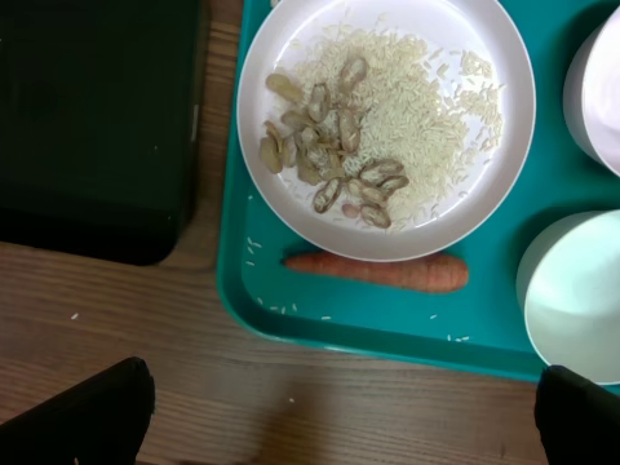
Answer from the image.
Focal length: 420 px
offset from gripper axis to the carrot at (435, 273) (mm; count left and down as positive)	-61, 76
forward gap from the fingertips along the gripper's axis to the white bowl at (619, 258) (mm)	194
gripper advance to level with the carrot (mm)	172
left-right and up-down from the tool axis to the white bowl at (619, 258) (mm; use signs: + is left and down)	-199, 78
